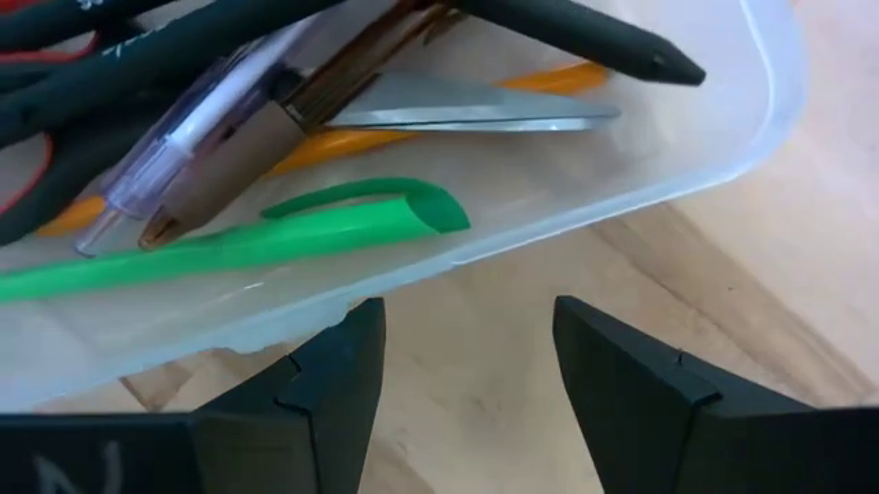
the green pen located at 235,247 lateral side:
Left
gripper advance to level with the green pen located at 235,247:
0.5 inches
